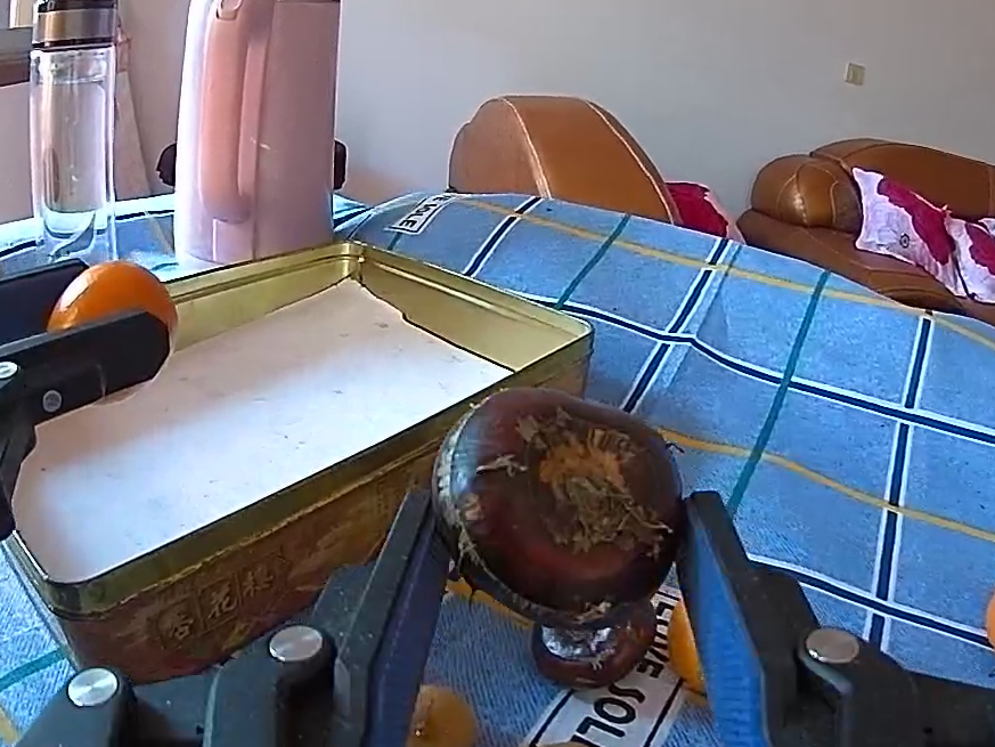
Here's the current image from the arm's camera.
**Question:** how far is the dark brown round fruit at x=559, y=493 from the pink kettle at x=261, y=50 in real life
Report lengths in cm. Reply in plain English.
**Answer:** The distance from the pink kettle at x=261, y=50 to the dark brown round fruit at x=559, y=493 is 43.9cm.

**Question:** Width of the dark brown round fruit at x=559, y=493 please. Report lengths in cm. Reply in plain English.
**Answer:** The real width of the dark brown round fruit at x=559, y=493 is roughly 3.9cm.

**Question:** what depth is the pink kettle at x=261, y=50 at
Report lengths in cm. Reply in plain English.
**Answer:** The estimated depth of the pink kettle at x=261, y=50 from the camera is 42.6cm.

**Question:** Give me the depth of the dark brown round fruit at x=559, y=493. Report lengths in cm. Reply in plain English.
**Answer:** The camera sees the dark brown round fruit at x=559, y=493 at a depth of 10.3cm.

